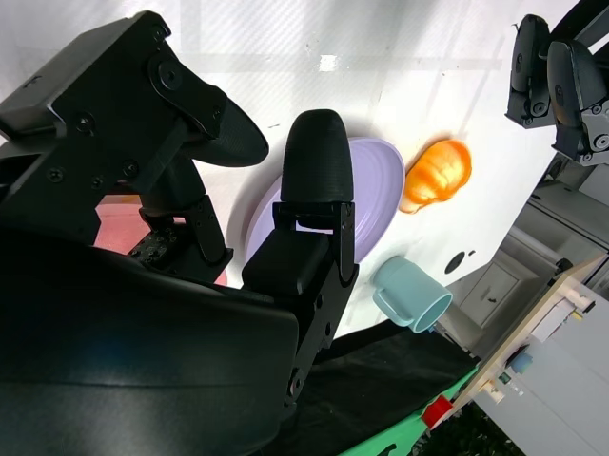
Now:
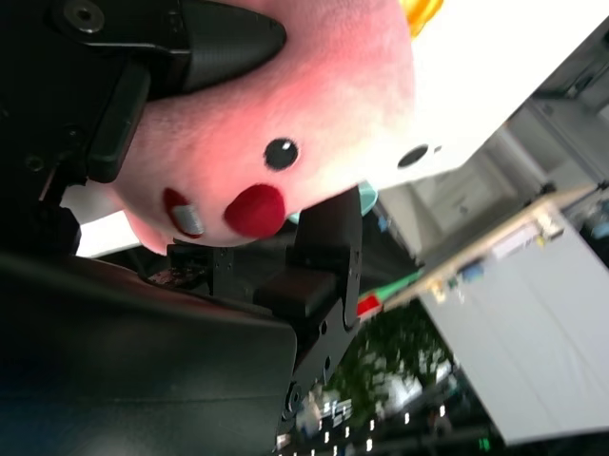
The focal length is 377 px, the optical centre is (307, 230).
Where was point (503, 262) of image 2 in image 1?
[547, 344]
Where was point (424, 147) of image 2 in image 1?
[462, 254]
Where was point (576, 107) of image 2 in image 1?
[558, 189]
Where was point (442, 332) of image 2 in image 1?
[511, 437]
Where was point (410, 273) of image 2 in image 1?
[470, 368]
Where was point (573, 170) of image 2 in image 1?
[578, 244]
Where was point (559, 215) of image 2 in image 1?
[584, 288]
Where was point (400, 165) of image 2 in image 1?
[446, 272]
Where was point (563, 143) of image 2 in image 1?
[560, 223]
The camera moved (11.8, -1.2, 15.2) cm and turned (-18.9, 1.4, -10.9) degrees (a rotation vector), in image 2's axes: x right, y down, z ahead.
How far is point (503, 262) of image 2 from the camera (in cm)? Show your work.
Match in image 1: (547, 344)
Lens distortion: small
Corrected for the turn = (547, 344) rotated by (18.9, -1.4, 10.9) degrees = (508, 255)
Disparity in y = 255 - 262 = -7 px, too small to triangulate
Estimated depth ≈ 226.2 cm
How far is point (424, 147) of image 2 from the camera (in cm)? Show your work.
Match in image 1: (462, 254)
Lens distortion: small
Corrected for the turn = (462, 254) rotated by (18.9, -1.4, 10.9) degrees = (459, 157)
Disparity in x = 459 - 424 = 35 px
Pixels from centre = 459 - 307 = 152 px
Depth = (focal length * move right - pixels from centre * move ahead) / disparity = (377 * 11.8 - 152 * 15.2) / 35 = (4448.6 - 2310.4) / 35 = 2138.2 / 35 = 61.1 cm
